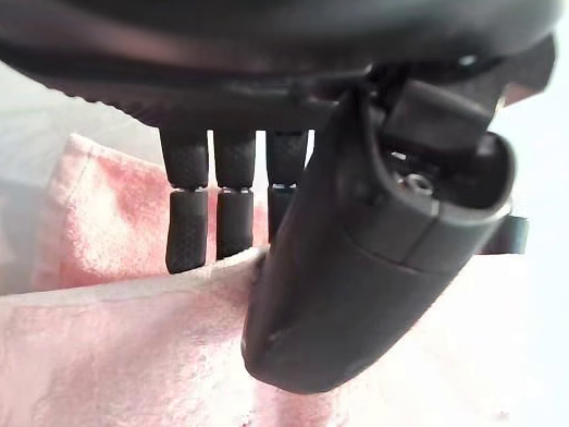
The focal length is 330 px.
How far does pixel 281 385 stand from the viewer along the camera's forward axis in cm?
8.2

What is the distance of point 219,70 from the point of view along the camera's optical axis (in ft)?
0.162

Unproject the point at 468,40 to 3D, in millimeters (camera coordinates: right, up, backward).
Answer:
(25, 24, -47)

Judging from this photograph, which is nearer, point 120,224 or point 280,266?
point 280,266

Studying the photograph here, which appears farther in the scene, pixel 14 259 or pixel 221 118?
pixel 14 259

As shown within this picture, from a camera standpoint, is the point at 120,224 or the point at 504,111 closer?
the point at 120,224

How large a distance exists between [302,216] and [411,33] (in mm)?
33

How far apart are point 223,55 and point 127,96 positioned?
24mm

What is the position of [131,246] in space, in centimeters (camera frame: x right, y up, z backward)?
(-8.0, -1.8, -16.5)

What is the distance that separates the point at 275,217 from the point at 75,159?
12.9cm

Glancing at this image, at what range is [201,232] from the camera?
5.28 inches

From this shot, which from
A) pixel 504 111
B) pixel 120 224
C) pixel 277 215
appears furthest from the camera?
pixel 504 111

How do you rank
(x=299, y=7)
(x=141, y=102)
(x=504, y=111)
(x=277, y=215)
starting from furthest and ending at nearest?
(x=504, y=111) → (x=277, y=215) → (x=141, y=102) → (x=299, y=7)

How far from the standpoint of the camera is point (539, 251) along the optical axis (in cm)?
21.8

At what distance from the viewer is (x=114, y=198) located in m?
0.179

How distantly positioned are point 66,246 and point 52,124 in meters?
0.098

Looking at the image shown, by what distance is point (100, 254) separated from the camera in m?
0.159

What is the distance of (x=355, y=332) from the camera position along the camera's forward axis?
0.064 m

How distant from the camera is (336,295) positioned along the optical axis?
6.1 centimetres

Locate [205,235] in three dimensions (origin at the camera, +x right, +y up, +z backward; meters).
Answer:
(-0.034, -0.010, -0.136)

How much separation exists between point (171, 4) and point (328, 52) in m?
0.022

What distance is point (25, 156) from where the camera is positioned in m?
0.206

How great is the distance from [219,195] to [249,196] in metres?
0.014
